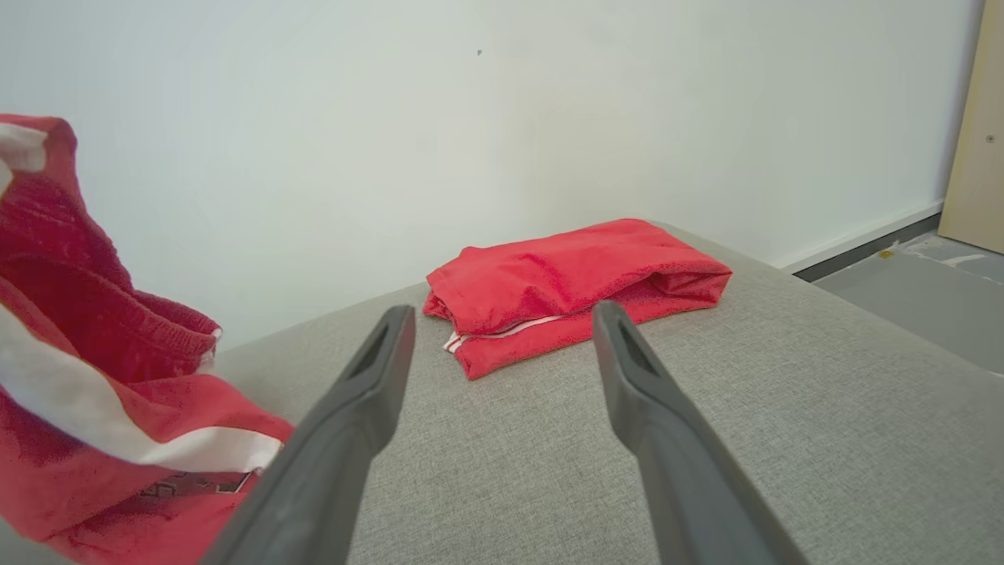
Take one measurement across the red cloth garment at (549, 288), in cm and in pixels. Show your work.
Real span ≈ 18.3 cm
Edge pixels: (448, 320), (689, 246)
Span in pixels = √((689 - 448)² + (320 - 246)²) = 252 px
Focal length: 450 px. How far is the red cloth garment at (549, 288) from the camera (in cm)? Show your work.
Depth = focal length × real span / span in pixels = 450 × 18.3 / 252 = 32.7 cm
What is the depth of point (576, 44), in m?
0.56
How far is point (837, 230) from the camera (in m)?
0.80
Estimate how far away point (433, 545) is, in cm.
19.9
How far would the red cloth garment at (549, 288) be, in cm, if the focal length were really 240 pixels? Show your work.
Depth = focal length × real span / span in pixels = 240 × 18.3 / 252 = 17.4 cm
